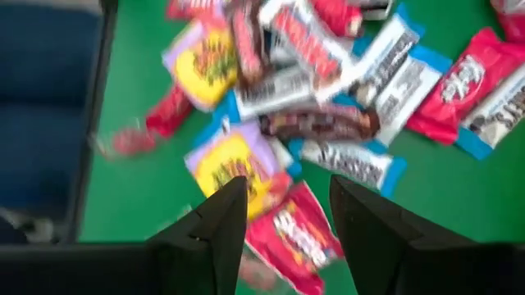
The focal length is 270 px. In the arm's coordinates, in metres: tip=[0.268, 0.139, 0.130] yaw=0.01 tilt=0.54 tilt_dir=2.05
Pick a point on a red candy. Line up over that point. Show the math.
Red candy: at (490, 58)
Where the gripper would land: (312, 185)
Error right in the picture ≈ 0.133 m
Error up in the picture ≈ 0.095 m
Picture right, in the arm's axes = (cos(yaw), sin(yaw)) = (cos(0.01), sin(0.01)) = (1.000, 0.010)
Picture up, in the arm's axes = (-sin(yaw), cos(yaw)) = (-0.010, 1.000)
Move = error right × picture right + error up × picture up = 0.133 × (1.000, 0.010) + 0.095 × (-0.010, 1.000) = (0.132, 0.096) m
Goal = tip + move = (0.268, 0.139) + (0.132, 0.096) = (0.400, 0.235) m
Distance to move = √(0.132² + 0.096²) = 0.163 m
Lined up already (within 0.02 m)? 0.163 ≥ 0.02, so no
